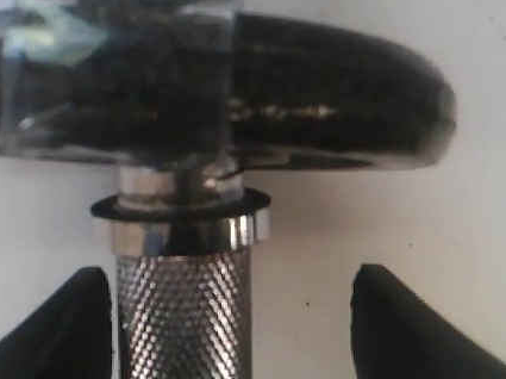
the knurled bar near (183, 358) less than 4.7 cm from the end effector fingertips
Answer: Yes.
